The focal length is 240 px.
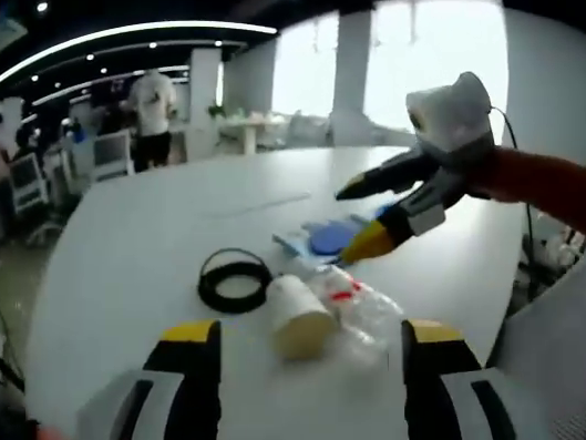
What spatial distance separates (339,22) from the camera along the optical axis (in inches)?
101.14

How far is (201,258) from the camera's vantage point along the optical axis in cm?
39.2

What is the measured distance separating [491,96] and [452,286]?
7.525 ft

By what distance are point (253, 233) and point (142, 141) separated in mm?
2439

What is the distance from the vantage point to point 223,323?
0.273m

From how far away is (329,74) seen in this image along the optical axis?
10.177 ft

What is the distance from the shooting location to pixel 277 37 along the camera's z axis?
3.746 m

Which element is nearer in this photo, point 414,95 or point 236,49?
point 414,95

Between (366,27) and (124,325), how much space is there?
362.7 centimetres

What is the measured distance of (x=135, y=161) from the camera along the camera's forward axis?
2.125m

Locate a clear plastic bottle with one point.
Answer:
(361, 313)

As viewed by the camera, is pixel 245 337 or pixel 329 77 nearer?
pixel 245 337

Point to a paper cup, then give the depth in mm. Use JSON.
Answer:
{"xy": [300, 316], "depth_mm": 214}

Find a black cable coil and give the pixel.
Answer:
[234,279]

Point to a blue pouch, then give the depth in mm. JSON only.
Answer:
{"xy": [328, 238], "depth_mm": 444}

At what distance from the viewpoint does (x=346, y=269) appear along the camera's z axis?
383mm

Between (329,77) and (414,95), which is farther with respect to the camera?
(329,77)

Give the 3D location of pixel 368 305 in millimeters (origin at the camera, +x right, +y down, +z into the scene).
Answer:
(88, 101, 254)

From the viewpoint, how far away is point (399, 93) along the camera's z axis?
7.454 feet

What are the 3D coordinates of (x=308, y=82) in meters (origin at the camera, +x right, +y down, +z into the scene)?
(0.225, -2.322, 3.490)

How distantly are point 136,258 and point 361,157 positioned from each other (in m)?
1.180
